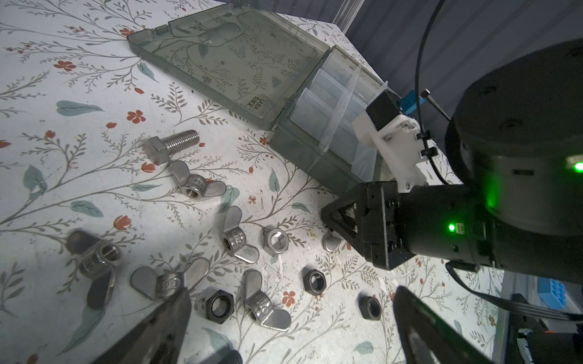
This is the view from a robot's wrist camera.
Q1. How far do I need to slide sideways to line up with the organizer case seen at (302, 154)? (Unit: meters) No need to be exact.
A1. Looks like 0.02 m right.

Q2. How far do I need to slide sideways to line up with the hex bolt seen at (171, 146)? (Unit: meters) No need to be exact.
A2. Looks like 0.12 m left.

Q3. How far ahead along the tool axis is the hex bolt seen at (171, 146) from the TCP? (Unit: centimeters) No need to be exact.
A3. Approx. 14 cm.

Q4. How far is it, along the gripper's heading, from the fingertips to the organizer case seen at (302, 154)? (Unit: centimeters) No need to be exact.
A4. Roughly 18 cm ahead of the tips.

